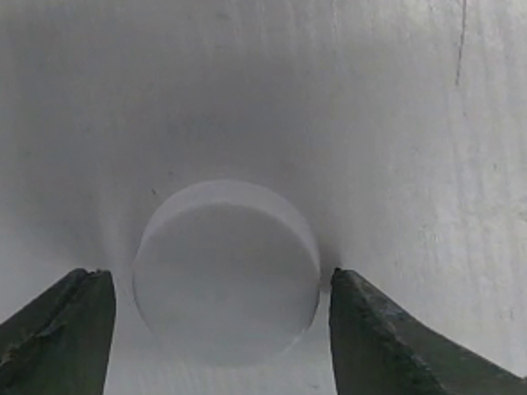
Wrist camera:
- Any idea how wide the white round disc at <229, 267> is? [mm] Digits only.
= 38
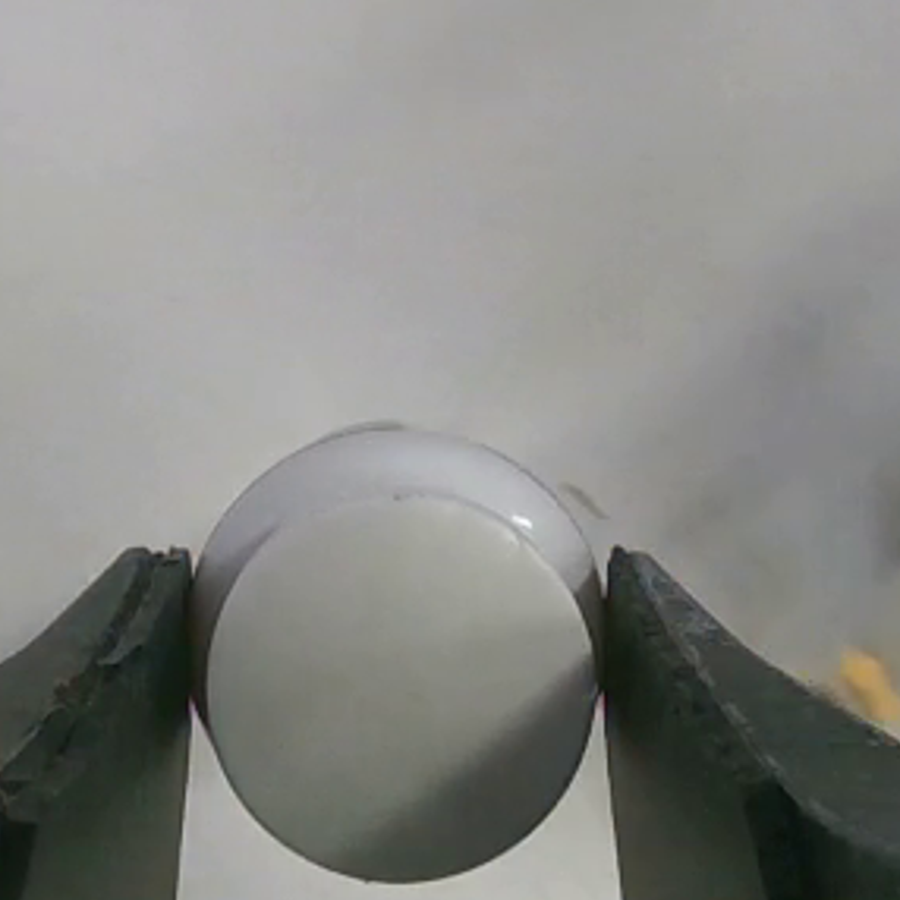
- Any idea how wide the round white cap at <401, 719> is? [mm] Digits only.
= 41
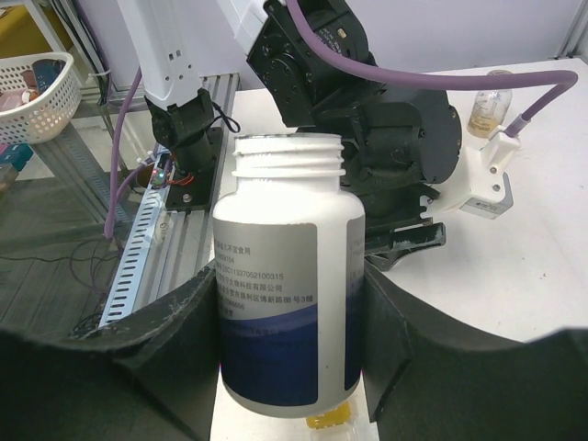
- Any idea how wide the open white pill bottle at <289, 230> is? [mm] Digits only.
= 46
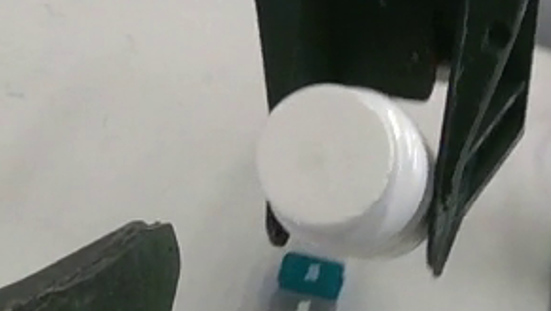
- Any idea how wide the bottle at <341, 175> is? [mm] Digits only.
= 51
